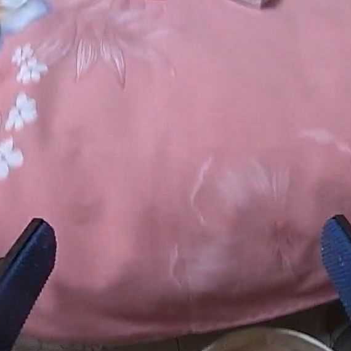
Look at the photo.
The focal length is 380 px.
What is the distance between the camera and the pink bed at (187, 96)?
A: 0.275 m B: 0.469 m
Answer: A
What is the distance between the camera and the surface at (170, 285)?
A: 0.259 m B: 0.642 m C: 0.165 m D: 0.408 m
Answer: A
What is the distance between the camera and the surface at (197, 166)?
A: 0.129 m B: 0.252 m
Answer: B
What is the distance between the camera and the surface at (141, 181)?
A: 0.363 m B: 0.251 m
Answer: B
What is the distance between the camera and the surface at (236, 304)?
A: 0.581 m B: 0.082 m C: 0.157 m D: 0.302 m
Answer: D
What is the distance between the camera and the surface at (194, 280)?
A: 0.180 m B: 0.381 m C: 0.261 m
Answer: C
